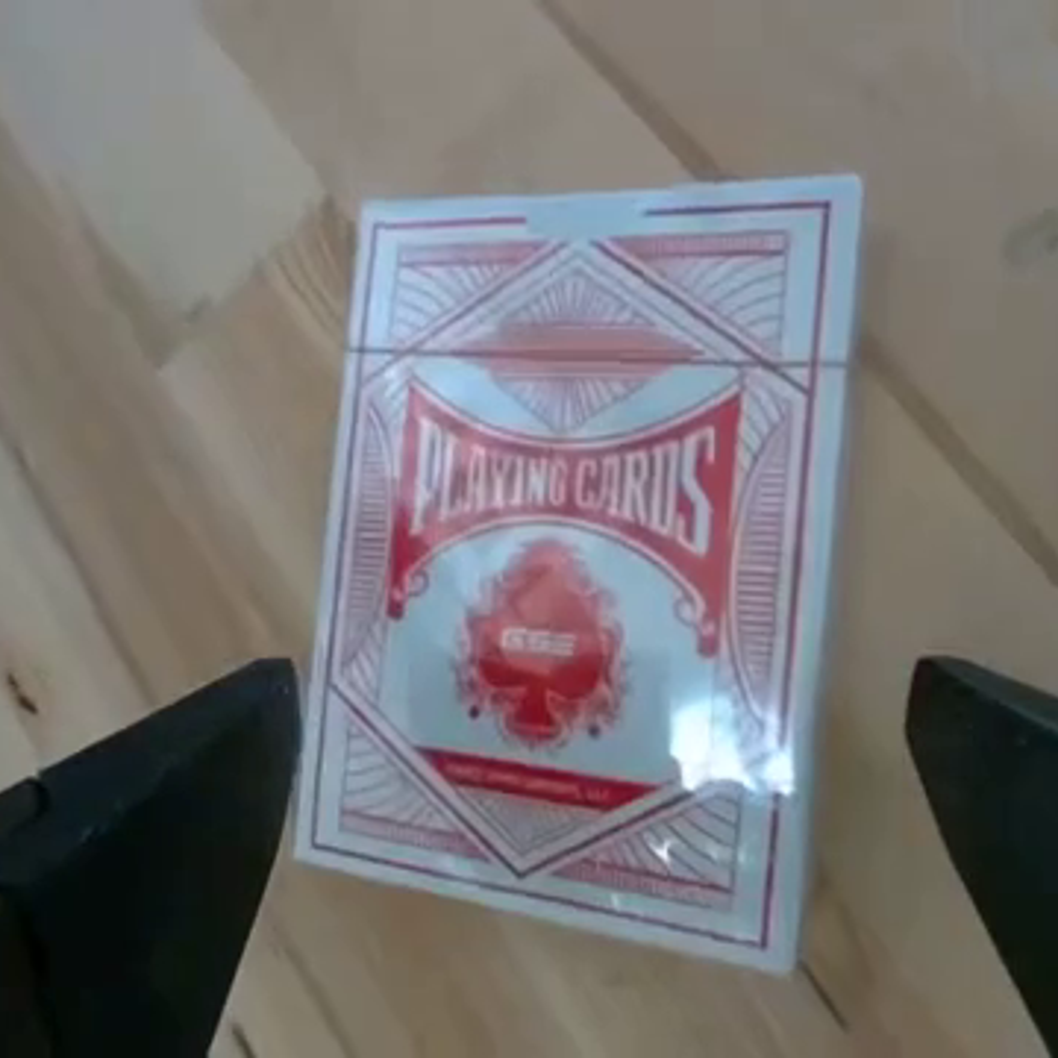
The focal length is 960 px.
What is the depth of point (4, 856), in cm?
6.1
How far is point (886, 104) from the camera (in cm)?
12.4
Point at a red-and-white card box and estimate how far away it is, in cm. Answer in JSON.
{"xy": [589, 486], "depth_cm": 11.7}
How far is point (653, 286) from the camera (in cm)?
11.6
